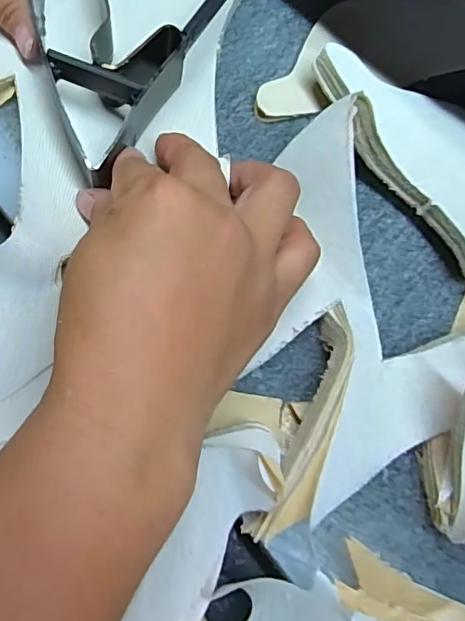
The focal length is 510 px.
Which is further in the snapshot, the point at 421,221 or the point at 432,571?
the point at 421,221

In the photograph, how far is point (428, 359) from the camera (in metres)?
0.235

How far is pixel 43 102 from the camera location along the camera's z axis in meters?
0.257

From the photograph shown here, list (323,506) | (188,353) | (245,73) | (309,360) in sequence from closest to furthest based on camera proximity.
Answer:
(188,353)
(323,506)
(309,360)
(245,73)

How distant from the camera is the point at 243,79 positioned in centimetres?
28.8

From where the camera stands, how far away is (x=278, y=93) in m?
0.283

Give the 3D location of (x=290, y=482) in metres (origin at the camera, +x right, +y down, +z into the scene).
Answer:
(0.019, 0.066, 0.219)

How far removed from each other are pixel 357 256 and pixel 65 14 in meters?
0.213

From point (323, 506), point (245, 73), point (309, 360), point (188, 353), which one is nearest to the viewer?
point (188, 353)

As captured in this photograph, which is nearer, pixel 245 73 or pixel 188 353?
pixel 188 353

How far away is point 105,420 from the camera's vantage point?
6.16 inches

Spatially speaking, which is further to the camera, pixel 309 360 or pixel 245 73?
pixel 245 73

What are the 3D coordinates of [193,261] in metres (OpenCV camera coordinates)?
(-0.015, -0.018, 0.174)

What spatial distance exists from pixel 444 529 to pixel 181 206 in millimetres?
163

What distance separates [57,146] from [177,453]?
0.173 metres

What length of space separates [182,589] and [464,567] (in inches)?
4.47

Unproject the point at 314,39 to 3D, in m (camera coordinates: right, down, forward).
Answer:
(0.045, -0.160, 0.301)

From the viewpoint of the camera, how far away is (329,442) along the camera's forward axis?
21.9 centimetres

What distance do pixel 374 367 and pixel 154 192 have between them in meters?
0.118

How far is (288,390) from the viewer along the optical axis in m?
0.248

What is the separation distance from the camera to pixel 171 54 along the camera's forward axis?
0.784 feet

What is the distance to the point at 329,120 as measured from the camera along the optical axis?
0.243 metres

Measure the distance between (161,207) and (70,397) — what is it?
0.226 ft
